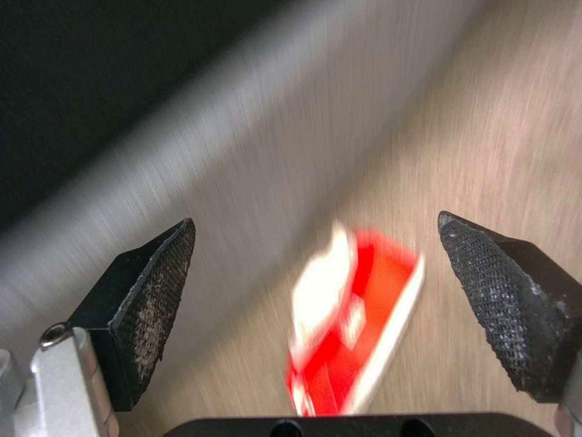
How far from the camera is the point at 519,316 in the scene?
7.9 cm

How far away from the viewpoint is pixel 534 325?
75 mm
